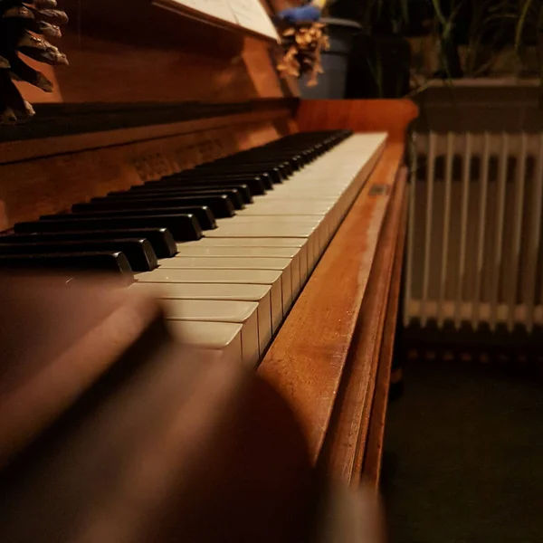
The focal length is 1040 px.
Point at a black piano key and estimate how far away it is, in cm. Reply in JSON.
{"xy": [75, 223], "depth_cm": 45.4}
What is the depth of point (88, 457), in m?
0.310
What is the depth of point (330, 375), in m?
0.372
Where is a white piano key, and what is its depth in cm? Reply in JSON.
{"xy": [223, 279], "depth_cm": 41.0}
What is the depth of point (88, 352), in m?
0.326
